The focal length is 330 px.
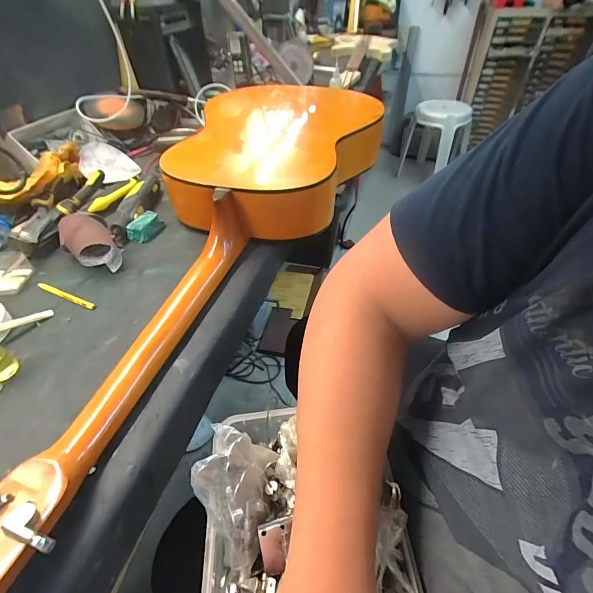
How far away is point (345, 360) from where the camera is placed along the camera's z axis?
11.49 inches

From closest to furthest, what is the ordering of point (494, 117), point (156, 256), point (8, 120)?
point (156, 256), point (8, 120), point (494, 117)

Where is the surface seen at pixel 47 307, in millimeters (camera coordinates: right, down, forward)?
(-329, 15, 438)

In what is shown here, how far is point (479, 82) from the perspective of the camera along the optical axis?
2.021 m

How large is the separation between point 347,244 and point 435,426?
147.5 cm

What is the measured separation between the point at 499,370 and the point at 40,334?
0.488 m

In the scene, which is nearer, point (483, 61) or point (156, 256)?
point (156, 256)

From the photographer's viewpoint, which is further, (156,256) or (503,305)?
(156,256)

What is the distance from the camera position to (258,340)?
1.291m

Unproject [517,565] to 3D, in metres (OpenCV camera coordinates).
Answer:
(0.149, 0.181, 0.223)

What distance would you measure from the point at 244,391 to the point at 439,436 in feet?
3.037

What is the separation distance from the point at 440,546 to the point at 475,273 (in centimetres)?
22.4

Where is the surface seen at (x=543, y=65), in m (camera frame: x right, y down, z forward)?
(1.400, -1.309, 1.877)

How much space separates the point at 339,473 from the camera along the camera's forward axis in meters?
0.268

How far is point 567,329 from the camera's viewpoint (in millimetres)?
184

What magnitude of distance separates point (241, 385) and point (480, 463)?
972 mm

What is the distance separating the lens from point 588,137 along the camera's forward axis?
17.3 centimetres

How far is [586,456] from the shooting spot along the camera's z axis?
18.6cm

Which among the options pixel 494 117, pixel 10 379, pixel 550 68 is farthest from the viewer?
pixel 494 117

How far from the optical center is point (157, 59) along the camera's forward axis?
0.838 m

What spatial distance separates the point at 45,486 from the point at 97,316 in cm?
21.9

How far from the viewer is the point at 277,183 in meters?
1.243

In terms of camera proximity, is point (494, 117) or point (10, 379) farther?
point (494, 117)
